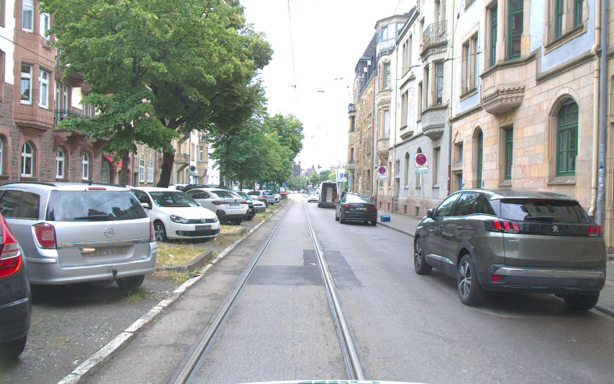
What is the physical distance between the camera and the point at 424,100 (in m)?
26.7

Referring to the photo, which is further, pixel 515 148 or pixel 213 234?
pixel 515 148

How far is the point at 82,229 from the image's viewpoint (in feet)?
20.5

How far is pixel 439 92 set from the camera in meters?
25.4

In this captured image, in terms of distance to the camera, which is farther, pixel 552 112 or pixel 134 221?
pixel 552 112

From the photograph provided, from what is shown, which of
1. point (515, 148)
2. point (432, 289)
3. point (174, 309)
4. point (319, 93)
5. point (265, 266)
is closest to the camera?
point (174, 309)

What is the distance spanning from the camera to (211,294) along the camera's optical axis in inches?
293

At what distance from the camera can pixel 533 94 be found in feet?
50.9

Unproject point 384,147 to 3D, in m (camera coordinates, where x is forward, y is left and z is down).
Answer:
(40.39, -5.68, -3.09)

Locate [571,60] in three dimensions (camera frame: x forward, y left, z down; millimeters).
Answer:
(13231, -6661, -3123)

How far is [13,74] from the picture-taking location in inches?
1064

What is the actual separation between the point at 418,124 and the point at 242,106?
14.6m

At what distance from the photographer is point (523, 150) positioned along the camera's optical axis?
16.1 meters

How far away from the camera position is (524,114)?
52.8 ft

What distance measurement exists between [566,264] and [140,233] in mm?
5533

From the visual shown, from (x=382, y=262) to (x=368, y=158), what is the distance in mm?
39709

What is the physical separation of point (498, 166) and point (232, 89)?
31.4ft

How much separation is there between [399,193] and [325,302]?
2905 centimetres

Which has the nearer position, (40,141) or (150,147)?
(150,147)

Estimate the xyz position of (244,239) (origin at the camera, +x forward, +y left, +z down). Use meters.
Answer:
(15.46, 2.02, 1.45)

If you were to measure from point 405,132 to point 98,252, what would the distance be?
28.0 m

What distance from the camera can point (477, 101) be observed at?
20.3 m

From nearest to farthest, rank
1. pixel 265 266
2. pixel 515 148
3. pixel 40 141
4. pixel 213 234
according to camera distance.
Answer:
pixel 265 266 < pixel 213 234 < pixel 515 148 < pixel 40 141
